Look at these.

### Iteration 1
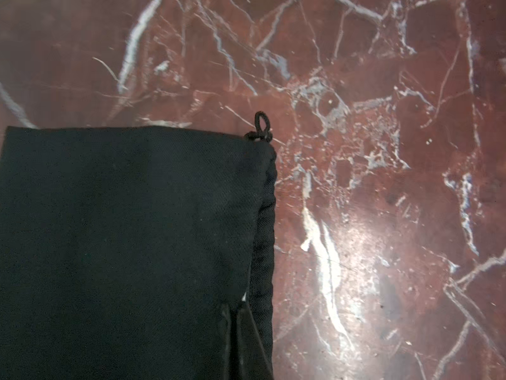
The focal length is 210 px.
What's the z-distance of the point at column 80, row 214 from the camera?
Around 12.6 cm

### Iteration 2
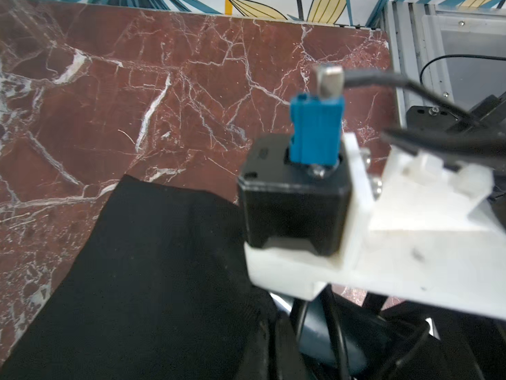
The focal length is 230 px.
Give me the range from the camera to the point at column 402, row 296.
Around 6.3 cm
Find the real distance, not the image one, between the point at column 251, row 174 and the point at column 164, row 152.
Around 30.4 cm
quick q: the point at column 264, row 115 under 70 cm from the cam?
Yes

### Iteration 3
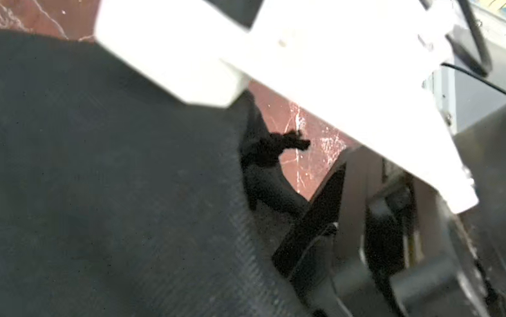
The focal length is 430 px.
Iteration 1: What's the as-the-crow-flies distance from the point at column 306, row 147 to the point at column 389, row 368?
Around 16.5 cm

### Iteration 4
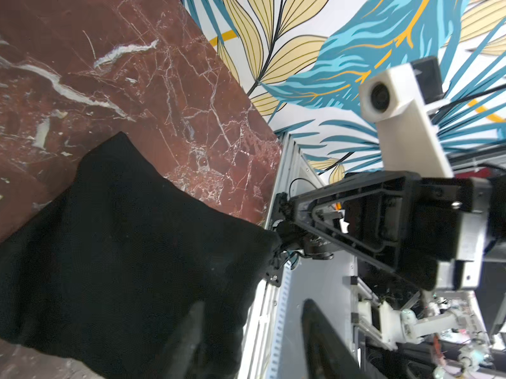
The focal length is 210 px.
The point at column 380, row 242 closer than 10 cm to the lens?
No
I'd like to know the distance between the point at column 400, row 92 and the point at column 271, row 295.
Around 40.6 cm
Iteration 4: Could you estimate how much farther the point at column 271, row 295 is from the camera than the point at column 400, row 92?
Around 29.6 cm
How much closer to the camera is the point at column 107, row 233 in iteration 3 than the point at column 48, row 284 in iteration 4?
9.5 cm
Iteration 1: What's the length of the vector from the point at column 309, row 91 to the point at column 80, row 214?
Around 19.5 cm
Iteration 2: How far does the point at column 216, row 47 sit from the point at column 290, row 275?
Around 40.8 cm
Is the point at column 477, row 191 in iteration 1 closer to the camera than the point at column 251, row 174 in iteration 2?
No
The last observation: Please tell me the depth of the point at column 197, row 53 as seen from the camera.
Around 42.4 cm
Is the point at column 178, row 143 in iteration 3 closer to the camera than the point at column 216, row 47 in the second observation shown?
Yes
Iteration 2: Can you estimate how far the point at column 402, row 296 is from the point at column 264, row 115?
Around 31.9 cm
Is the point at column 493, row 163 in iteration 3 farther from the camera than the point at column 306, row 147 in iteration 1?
No
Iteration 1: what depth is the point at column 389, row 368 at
Around 16.6 cm
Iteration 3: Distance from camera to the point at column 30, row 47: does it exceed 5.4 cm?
Yes
